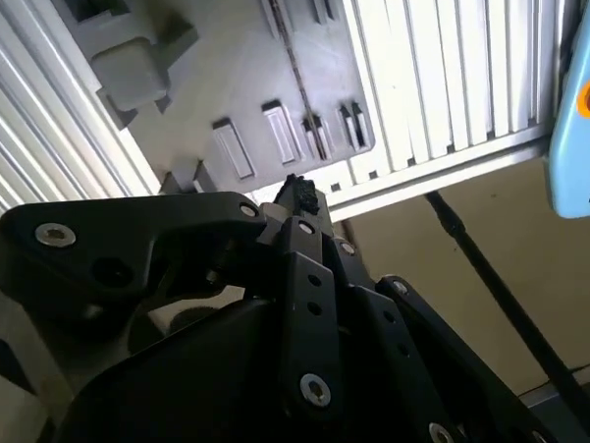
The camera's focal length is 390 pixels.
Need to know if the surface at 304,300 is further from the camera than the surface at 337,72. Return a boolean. false
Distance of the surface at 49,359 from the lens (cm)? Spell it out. six centimetres
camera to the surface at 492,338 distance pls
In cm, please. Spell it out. one hundred seventy-two centimetres
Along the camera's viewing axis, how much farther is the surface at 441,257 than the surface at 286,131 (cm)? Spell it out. one hundred eleven centimetres
